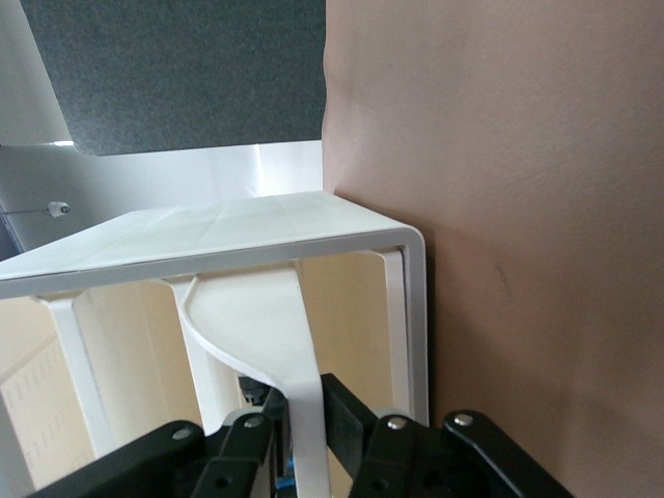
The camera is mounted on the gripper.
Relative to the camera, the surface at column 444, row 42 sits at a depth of 0.221 m.
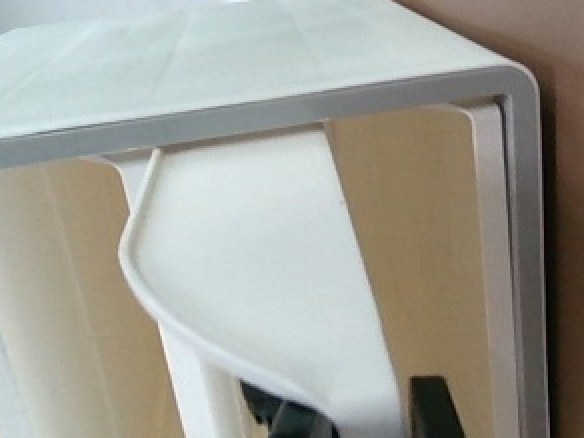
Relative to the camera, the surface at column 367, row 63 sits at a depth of 0.315 m.
